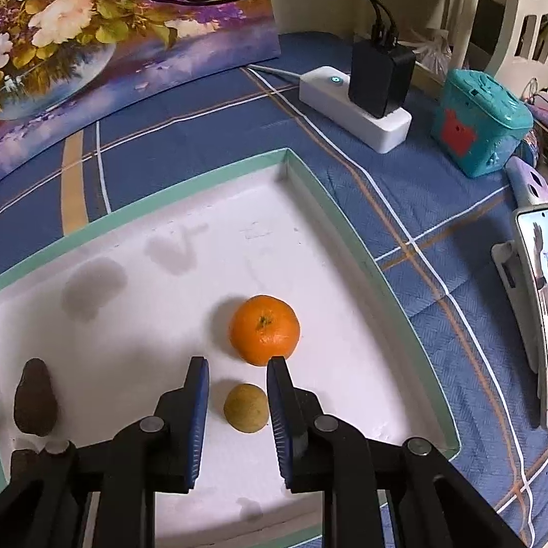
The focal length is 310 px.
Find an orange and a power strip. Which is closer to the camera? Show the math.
Orange: at (265, 330), depth ≈ 15.5 cm
Power strip: at (324, 88), depth ≈ 24.7 cm
Compare the depths: 15.5 < 24.7
Closer to the camera: orange
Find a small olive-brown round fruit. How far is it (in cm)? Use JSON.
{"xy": [245, 407], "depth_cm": 15.1}
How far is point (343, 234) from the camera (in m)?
0.19
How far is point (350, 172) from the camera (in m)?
0.23
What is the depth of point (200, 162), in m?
0.25
